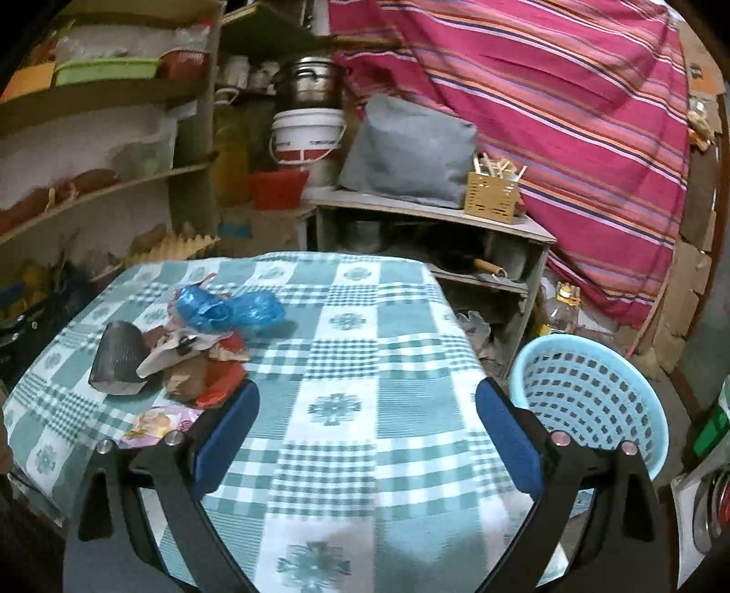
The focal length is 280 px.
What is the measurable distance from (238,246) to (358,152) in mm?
546

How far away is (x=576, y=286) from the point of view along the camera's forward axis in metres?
1.06

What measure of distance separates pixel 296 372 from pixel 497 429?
9.54 inches

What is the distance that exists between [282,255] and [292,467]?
1.371ft

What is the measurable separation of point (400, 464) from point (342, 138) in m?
1.15

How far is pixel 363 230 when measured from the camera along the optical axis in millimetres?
961

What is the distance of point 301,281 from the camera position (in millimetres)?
484

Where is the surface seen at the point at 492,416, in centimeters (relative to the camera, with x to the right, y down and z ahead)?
(4.8, 4.5, 9.3)

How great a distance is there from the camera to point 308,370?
296 millimetres

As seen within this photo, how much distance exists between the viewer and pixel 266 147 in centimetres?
104.5

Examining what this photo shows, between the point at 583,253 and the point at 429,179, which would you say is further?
the point at 583,253

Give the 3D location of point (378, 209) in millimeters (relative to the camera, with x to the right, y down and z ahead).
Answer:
(36, -263, 791)

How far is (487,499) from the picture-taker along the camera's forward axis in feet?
0.53

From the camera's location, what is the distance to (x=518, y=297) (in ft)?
2.84

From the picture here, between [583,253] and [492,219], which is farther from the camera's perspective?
[583,253]

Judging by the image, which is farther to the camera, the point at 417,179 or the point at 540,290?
the point at 540,290

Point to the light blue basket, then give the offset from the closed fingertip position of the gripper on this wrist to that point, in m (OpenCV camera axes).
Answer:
(588, 402), offset (0.349, 0.125, 0.188)

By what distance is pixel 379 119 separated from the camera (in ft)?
2.61
